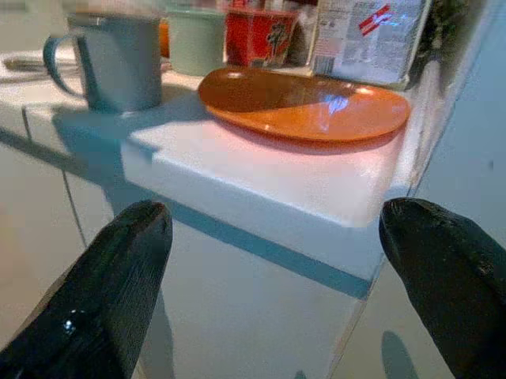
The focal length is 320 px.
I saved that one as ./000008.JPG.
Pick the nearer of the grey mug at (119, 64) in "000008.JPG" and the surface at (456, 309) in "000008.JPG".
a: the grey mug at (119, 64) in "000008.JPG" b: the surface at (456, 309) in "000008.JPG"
b
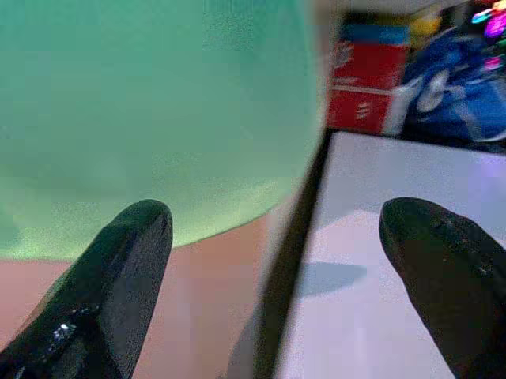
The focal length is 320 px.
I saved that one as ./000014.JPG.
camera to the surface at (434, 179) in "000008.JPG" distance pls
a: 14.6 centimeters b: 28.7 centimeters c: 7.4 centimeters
a
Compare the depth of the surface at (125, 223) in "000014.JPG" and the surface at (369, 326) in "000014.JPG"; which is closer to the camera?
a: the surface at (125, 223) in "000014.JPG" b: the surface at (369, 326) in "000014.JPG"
a
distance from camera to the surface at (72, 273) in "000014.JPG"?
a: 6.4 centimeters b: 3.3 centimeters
a
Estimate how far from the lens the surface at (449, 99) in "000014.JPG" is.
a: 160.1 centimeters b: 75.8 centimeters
b
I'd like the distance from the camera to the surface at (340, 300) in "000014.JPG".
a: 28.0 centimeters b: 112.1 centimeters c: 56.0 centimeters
a
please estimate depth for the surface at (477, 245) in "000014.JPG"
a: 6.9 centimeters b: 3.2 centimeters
a
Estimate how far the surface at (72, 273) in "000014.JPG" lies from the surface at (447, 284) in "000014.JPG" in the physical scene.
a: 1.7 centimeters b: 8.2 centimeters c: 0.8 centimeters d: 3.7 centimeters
b
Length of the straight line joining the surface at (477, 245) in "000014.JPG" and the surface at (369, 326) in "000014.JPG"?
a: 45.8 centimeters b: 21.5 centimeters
b
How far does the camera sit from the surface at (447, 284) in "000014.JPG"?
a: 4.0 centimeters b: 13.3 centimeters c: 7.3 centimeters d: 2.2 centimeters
c
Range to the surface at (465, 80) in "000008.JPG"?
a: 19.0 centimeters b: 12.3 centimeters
b
